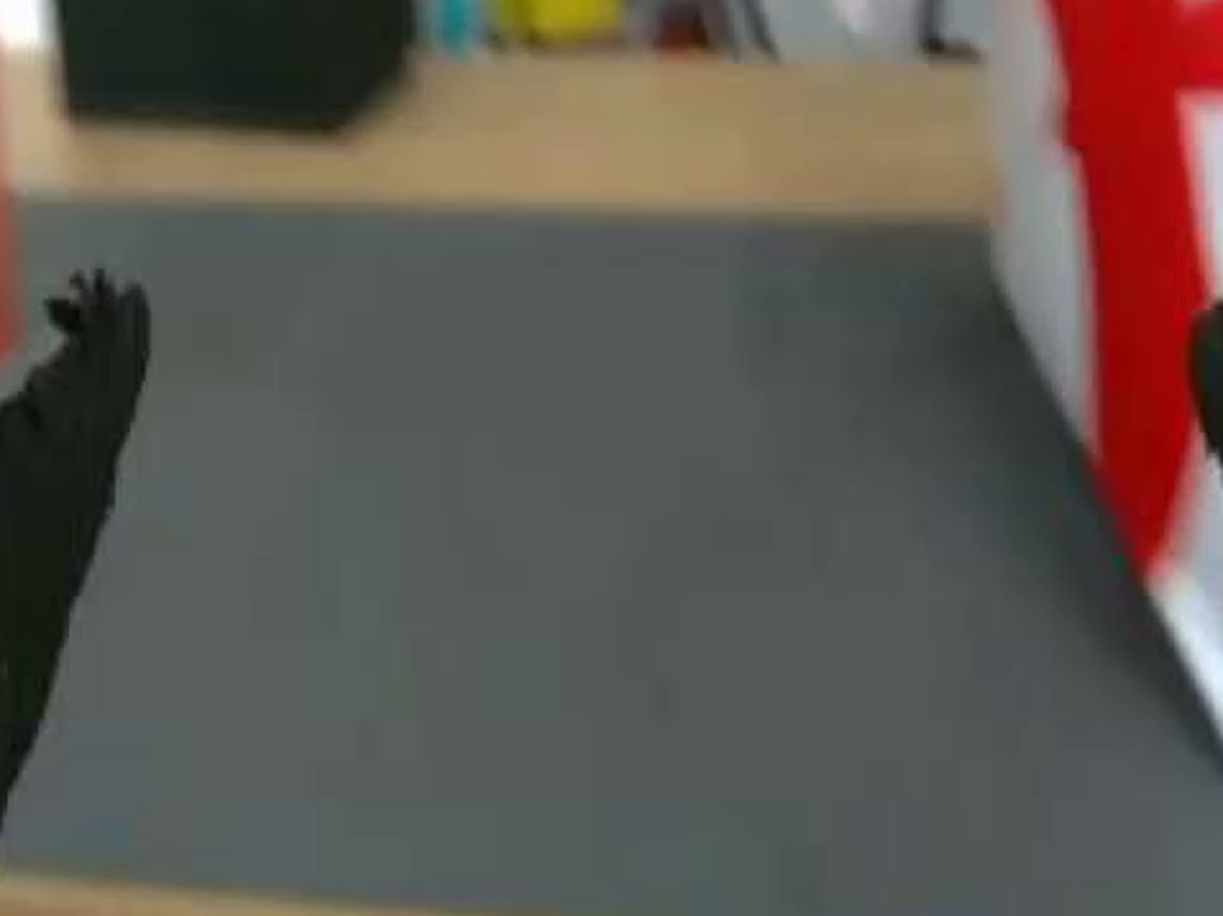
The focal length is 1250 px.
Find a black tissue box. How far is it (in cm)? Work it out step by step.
Pixel: (190, 19)
Opposite edges: (53, 8), (413, 18)
Apparent span = sqrt((413 - 53)**2 + (18 - 8)**2) = 360 px
True span ~ 22.7 cm
Depth = focal length * true span / apparent span = 1250 * 22.7 / 360 = 78.8 cm
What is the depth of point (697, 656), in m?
0.380
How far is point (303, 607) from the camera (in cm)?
40.0
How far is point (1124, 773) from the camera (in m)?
0.340
